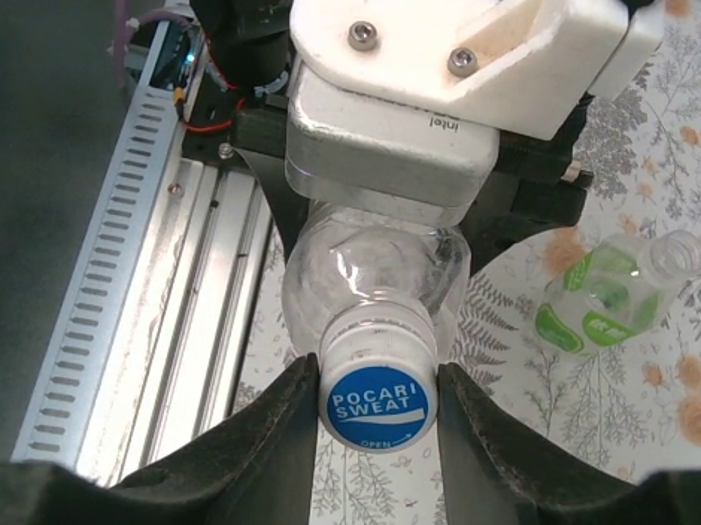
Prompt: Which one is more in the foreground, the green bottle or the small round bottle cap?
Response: the small round bottle cap

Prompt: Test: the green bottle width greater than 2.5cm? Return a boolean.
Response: true

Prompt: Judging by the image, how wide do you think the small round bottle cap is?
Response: 2.7cm

